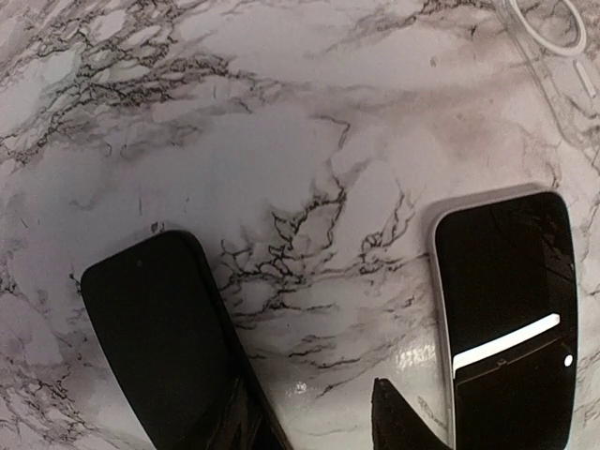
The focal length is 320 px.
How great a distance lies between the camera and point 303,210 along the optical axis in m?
0.125

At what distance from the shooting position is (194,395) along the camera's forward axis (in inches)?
4.83

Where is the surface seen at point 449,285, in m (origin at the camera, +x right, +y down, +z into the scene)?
(0.056, 0.021, 0.115)

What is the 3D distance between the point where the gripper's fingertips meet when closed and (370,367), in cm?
4.0

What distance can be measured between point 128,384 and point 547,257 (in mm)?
202

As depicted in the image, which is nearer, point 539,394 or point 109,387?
point 539,394

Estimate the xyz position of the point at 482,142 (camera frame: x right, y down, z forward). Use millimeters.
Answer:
(76, -38, 118)

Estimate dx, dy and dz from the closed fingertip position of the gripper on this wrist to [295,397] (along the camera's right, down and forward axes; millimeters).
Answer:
(-5, 20, 33)

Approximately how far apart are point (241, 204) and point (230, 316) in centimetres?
4.7

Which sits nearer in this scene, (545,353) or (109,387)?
(545,353)

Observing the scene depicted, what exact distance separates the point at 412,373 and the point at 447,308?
3.3cm

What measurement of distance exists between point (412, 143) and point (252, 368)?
0.117 metres

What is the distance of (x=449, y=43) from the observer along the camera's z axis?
118 mm

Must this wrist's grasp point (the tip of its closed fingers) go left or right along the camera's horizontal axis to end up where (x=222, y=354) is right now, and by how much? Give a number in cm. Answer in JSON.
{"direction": "left", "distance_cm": 3.5}

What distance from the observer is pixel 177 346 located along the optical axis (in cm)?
12.2

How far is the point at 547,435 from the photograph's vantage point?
0.355 ft

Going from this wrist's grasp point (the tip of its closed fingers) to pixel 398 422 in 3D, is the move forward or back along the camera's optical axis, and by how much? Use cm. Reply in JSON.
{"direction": "back", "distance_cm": 2.7}

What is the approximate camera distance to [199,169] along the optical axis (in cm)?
12.9

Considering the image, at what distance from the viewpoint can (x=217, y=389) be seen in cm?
12.2

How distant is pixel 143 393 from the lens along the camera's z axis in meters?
0.124

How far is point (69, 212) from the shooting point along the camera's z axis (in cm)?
13.7

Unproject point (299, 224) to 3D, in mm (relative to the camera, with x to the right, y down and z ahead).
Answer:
(-2, -3, 125)

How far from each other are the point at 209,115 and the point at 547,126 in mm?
158

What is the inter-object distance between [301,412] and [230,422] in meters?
0.063
